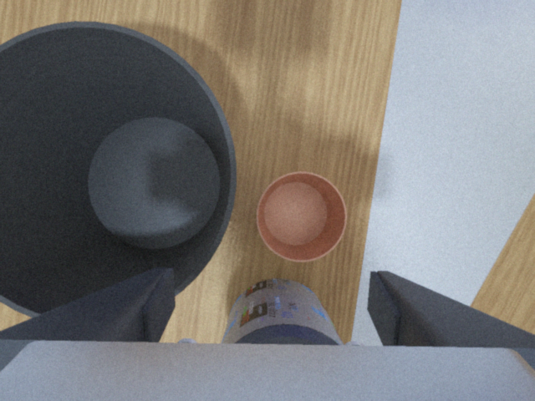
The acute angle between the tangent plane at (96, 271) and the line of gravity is 9 deg.
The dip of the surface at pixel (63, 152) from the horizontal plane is 81 deg.
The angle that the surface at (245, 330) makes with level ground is 90 deg.
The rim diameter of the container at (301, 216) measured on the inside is 5.4 centimeters.
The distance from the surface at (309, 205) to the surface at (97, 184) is 15.4 centimeters.
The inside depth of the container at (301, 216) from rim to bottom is 4.5 centimeters.
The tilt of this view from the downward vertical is 1 deg.
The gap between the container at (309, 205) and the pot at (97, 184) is 2.0 centimeters.
